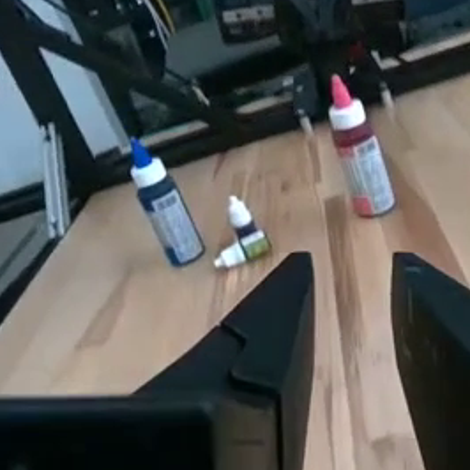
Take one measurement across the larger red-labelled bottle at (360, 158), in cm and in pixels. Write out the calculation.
Physical size ≈ 11.9 cm
Edge pixels: (336, 77), (377, 214)
Size in pixels = √((377 − 336)² + (214 − 77)²) = 143 px
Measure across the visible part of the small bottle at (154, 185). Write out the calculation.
Physical size ≈ 12.1 cm
Edge pixels: (131, 139), (192, 261)
Size in pixels = √((192 − 131)² + (261 − 139)²) = 136 px
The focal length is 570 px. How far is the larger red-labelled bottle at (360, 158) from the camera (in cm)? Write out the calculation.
Depth = focal length × physical size ÷ size in pixels = 570 × 11.9 ÷ 143 = 47.4 cm
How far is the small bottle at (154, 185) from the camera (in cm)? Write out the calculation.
Depth = focal length × physical size ÷ size in pixels = 570 × 12.1 ÷ 136 = 50.7 cm
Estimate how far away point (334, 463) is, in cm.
28.3
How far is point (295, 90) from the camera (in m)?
0.774
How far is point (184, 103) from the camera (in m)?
0.759
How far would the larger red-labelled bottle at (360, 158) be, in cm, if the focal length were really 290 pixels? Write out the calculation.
Depth = focal length × physical size ÷ size in pixels = 290 × 11.9 ÷ 143 = 24.1 cm
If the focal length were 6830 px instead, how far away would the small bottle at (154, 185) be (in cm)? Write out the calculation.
Depth = focal length × physical size ÷ size in pixels = 6830 × 12.1 ÷ 136 = 607.7 cm
